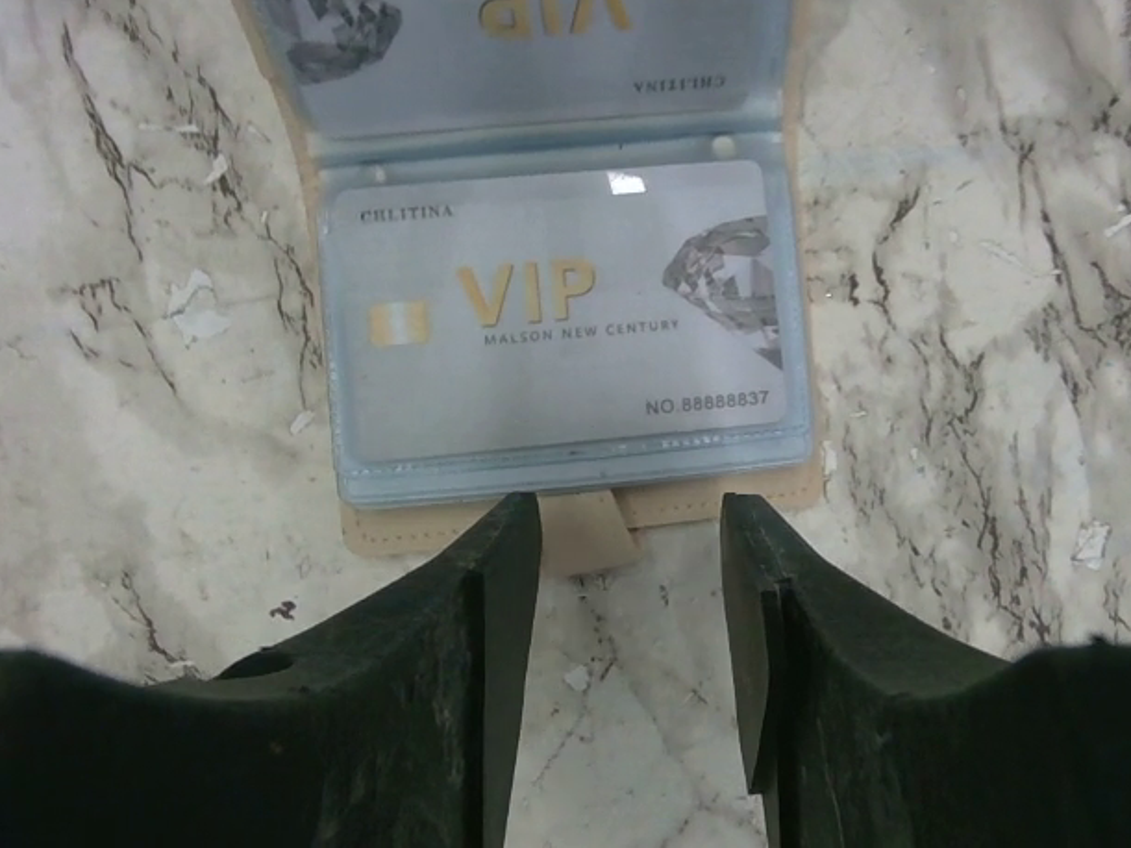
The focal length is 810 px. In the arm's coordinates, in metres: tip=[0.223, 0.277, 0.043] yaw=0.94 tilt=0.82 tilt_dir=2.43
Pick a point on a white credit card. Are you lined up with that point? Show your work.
White credit card: at (556, 302)
Going straight down, the gripper lands at: (627, 488)
Gap right in the picture ≈ -0.014 m
Gap up in the picture ≈ 0.039 m
Picture right, in the arm's axes = (cos(yaw), sin(yaw)) = (cos(0.94), sin(0.94)) = (0.590, 0.808)
Picture up, in the arm's axes = (-sin(yaw), cos(yaw)) = (-0.808, 0.590)
Move = gap right * picture right + gap up * picture up = -0.014 * (0.590, 0.808) + 0.039 * (-0.808, 0.590) = (-0.040, 0.012) m
New position = tip + move = (0.223, 0.277) + (-0.040, 0.012) = (0.183, 0.289) m
Distance to move = sqrt((-0.040)^2 + 0.012^2) = 0.042 m
Lined up (within 0.02 m)? 0.042 >= 0.02, so no
